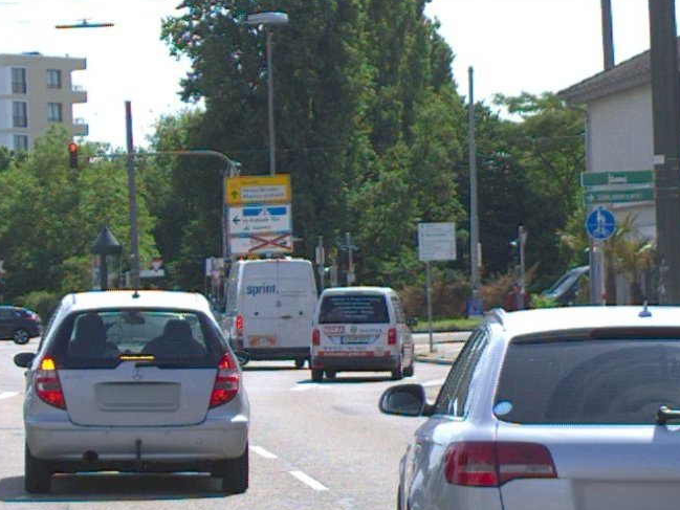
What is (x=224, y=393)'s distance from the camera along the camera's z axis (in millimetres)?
27187

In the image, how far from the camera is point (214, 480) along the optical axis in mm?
28015

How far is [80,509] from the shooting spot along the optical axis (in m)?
24.7

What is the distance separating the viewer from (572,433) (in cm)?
1275

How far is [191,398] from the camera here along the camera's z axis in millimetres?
26968

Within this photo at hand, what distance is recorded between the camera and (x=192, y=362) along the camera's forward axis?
89.1ft

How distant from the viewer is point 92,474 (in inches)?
1139

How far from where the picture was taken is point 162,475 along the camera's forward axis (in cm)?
2894
